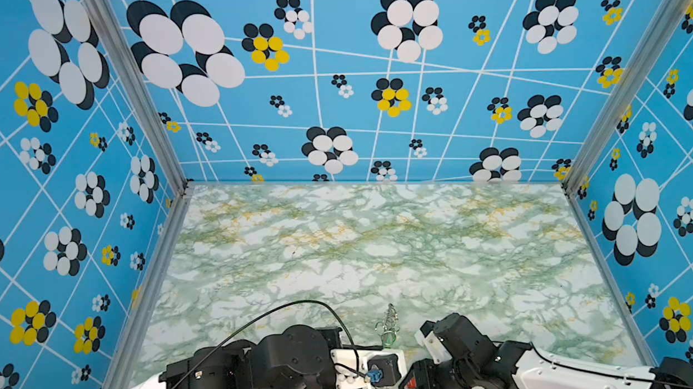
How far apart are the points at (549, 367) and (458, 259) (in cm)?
50.0
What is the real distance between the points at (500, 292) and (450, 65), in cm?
56.0
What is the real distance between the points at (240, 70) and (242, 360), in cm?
74.4
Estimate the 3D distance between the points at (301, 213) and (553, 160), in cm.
74.9
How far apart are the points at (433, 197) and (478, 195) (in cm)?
13.4
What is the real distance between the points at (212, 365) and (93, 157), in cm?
65.2
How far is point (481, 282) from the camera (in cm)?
101.4
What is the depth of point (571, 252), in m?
1.064
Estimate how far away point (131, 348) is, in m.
0.930
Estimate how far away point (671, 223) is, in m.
0.889
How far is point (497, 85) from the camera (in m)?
1.018
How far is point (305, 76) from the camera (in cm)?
100.5
